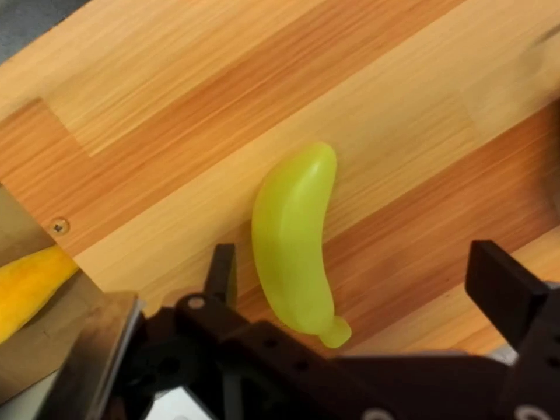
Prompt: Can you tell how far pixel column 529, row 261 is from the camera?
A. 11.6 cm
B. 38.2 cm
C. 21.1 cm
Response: C.

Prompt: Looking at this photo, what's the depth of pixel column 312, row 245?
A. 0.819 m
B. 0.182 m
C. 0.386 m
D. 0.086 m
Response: B.

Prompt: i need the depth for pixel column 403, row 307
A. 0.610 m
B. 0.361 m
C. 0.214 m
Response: C.

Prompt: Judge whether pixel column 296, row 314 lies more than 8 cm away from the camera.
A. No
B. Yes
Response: B.

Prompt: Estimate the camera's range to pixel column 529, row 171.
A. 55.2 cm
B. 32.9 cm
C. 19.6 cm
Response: C.

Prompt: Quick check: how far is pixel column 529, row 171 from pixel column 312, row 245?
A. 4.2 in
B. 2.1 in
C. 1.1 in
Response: A.

